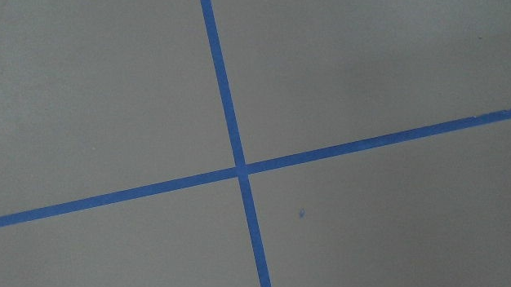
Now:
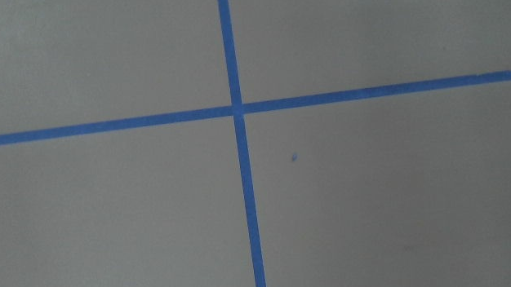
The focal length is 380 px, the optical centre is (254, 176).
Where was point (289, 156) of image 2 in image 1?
[296, 213]
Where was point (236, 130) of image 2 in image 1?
[241, 191]
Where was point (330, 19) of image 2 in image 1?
[324, 76]
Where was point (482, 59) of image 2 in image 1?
[478, 101]
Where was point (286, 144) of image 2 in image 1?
[293, 201]
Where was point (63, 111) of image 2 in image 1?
[70, 185]
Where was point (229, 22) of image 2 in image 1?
[227, 87]
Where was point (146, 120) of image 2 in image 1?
[152, 188]
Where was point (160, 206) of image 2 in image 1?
[171, 273]
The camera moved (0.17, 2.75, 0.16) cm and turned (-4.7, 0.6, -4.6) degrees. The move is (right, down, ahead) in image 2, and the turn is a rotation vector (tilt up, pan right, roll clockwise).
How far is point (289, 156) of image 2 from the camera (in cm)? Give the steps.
In image 1: (296, 213)
Lens distortion: small
Without the rotation = (296, 213) rotated by (4.7, -0.6, 4.6) degrees = (290, 185)
Shift in y = 185 - 156 = 29 px
Pixels from centre = 185 - 176 = 9 px
Depth = (focal length * move down - pixels from centre * move ahead) / shift = (380 * 2.75 - 9 * 0.16) / 29 = (1045 - 1.44) / 29 = 1043.56 / 29 = 36.0 cm
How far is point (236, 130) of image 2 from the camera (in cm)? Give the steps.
In image 1: (241, 191)
Lens distortion: small
Without the rotation = (241, 191) rotated by (4.7, -0.6, 4.6) degrees = (237, 159)
Shift in y = 159 - 130 = 29 px
Pixels from centre = 159 - 176 = -17 px
Depth = (focal length * move down - pixels from centre * move ahead) / shift = (380 * 2.75 - (-17) * 0.16) / 29 = (1045 - (-2.72)) / 29 = 1047.72 / 29 = 36.1 cm
